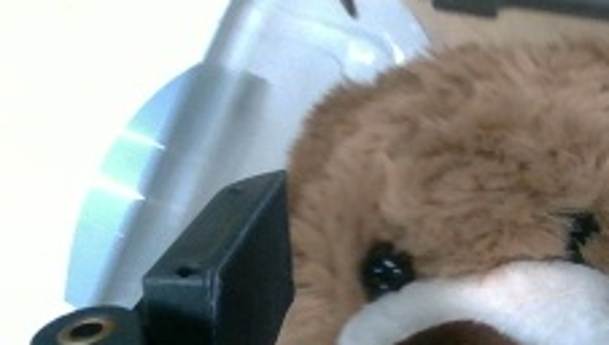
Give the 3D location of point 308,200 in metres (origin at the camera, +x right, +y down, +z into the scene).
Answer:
(0.002, 0.007, 0.141)

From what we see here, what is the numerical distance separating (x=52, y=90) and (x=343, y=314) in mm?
229

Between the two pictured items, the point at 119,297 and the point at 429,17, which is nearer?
the point at 429,17

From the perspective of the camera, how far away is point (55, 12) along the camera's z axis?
323 mm

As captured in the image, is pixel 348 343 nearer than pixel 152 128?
Yes

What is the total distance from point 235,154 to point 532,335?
182mm

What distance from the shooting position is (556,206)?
110 mm

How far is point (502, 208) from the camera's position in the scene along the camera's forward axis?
11.3 cm

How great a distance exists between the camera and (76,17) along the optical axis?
317 millimetres

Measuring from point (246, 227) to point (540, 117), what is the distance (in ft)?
0.23

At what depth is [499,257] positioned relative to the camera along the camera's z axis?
110 millimetres

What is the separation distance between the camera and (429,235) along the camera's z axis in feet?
0.39

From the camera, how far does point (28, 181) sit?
29.0 centimetres

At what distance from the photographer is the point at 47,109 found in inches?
11.90

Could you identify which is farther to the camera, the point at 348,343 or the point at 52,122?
the point at 52,122

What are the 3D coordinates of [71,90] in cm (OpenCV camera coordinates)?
(-10.9, -3.9, 30.2)

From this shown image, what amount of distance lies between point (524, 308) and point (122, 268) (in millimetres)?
193

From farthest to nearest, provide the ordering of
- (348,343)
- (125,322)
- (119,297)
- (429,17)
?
(119,297) → (429,17) → (348,343) → (125,322)

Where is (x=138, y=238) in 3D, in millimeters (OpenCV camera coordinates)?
(-68, 28, 261)

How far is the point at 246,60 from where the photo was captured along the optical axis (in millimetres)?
281

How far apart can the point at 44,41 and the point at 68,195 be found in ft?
0.29

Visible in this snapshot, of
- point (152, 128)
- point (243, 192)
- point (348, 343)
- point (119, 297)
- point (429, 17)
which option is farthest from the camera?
point (152, 128)

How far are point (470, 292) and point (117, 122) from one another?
8.61 inches
